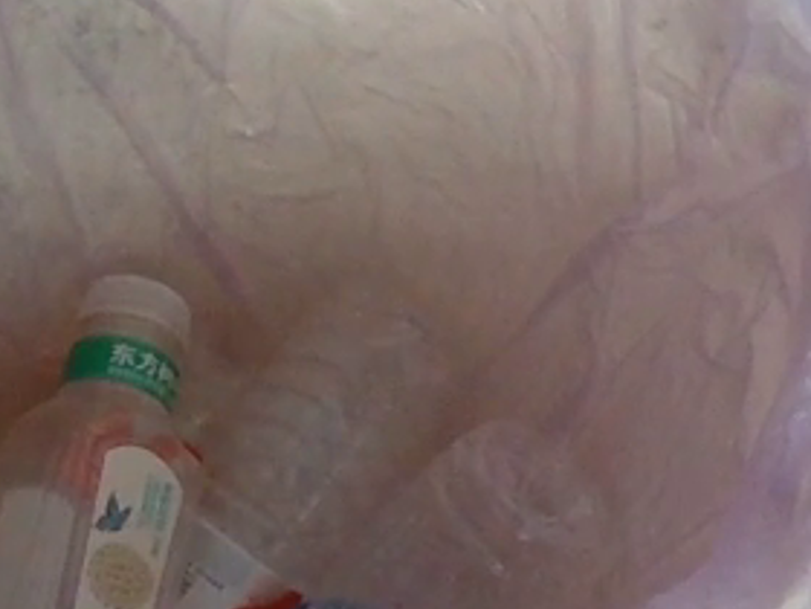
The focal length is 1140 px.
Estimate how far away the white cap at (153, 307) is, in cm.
39.1
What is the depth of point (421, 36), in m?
0.347
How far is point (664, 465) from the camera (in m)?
0.334
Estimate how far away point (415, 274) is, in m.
0.425
